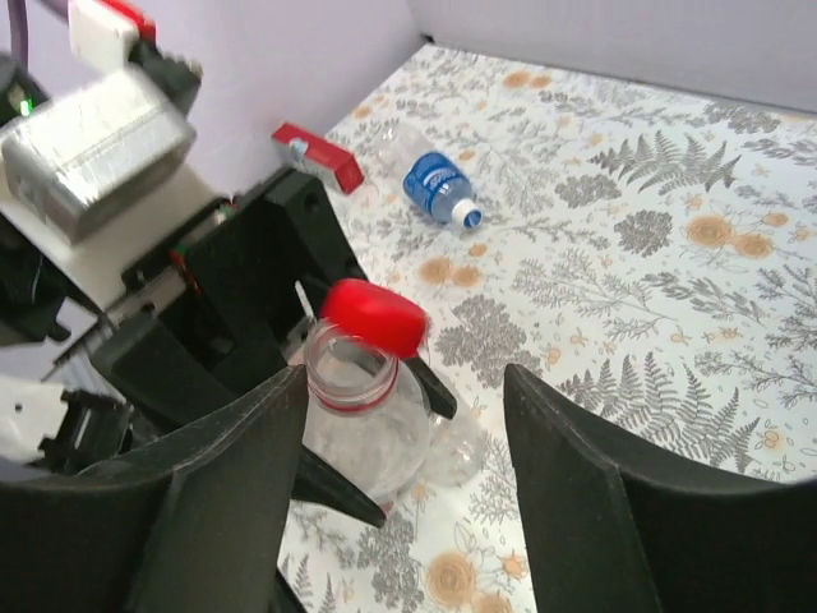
Vertical direction of the red cap seen at (373, 313) from the blue-labelled bottle in the frame: down
toward the red cap seen at (373, 313), the camera-relative depth direction for the blue-labelled bottle: closer
